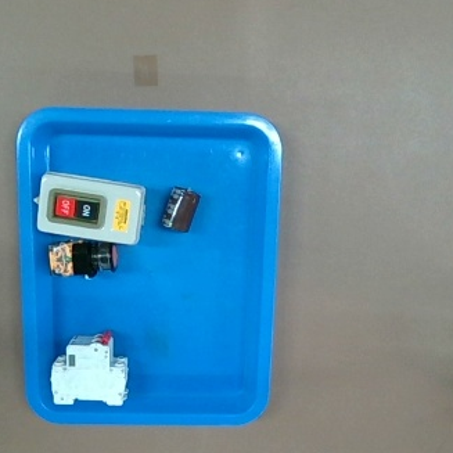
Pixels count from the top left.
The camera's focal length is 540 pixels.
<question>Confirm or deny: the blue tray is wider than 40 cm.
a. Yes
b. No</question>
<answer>b</answer>
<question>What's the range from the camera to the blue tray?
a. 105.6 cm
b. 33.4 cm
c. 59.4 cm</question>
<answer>c</answer>
